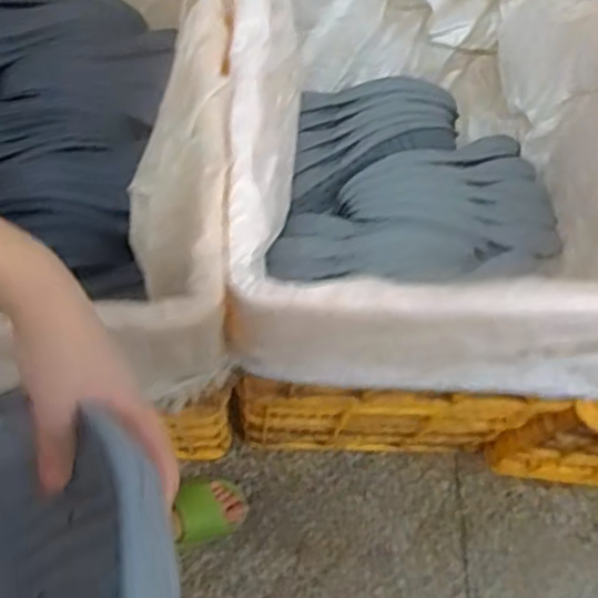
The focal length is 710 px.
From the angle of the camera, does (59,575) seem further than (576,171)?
No

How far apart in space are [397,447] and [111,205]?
2.318ft

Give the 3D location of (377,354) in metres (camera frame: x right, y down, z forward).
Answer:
(0.072, 0.052, 0.693)

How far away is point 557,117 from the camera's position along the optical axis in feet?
3.252

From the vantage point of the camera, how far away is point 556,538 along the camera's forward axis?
4.361 feet

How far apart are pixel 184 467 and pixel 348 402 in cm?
44.5

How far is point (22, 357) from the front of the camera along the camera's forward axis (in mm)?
388

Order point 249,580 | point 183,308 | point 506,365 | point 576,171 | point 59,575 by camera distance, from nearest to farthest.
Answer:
1. point 59,575
2. point 183,308
3. point 506,365
4. point 576,171
5. point 249,580

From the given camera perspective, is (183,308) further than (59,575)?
Yes

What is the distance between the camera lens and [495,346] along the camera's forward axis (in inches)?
25.99

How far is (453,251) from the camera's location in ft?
3.225

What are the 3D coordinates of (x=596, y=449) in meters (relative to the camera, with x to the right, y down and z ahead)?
(0.446, 0.228, 1.150)

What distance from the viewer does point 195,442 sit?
122.6 centimetres

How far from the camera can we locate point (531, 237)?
3.301ft

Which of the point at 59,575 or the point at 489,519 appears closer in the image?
the point at 59,575

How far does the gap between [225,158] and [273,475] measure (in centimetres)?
82.4

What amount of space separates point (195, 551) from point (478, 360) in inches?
30.77

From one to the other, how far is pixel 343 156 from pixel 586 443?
560 millimetres

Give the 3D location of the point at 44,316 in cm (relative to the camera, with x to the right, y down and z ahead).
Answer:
(-14.4, 1.0, 38.4)

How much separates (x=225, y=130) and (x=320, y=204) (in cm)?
38.2

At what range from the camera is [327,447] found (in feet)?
4.338

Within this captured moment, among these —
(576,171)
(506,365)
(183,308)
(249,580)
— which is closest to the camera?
(183,308)

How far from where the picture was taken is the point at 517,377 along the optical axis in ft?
2.512
